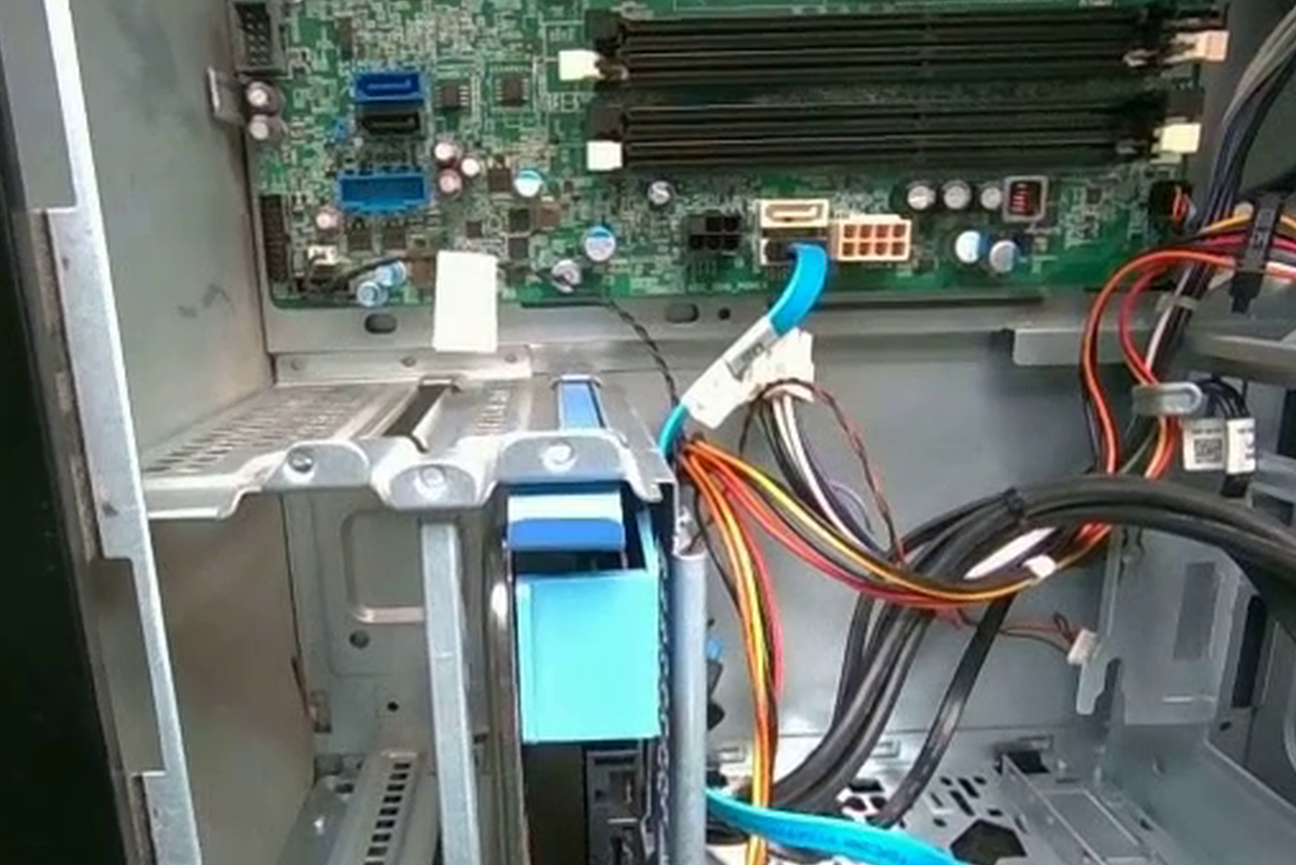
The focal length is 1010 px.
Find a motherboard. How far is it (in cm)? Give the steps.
Position in the image: (628, 113)
Opposite edges: (243, 118), (1197, 118)
Apparent size = 1197 − 243 = 954 px
Physical size ≈ 23.7 cm
Distance from the camera = focal length × physical size / apparent size = 1010 × 23.7 / 954 = 25.1 cm
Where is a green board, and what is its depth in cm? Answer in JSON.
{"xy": [493, 36], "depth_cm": 25.7}
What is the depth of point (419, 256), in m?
0.271
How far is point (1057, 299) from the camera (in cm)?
28.6
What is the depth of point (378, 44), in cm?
25.7
